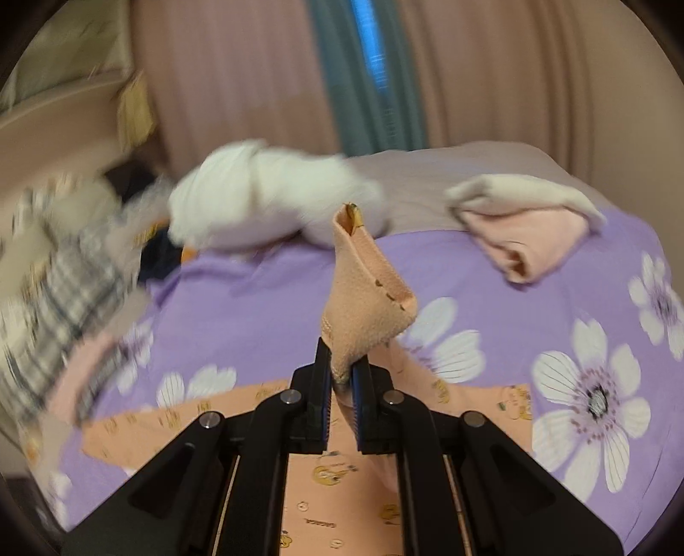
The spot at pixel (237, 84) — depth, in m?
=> 0.929 m.
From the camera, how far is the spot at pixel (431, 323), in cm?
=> 37.5 cm.
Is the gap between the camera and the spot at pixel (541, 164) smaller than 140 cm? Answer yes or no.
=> Yes.
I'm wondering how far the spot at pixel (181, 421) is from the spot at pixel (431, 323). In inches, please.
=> 16.6 in.
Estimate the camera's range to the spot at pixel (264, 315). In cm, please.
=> 46.4 cm.
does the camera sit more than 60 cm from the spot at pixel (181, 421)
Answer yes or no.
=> No.
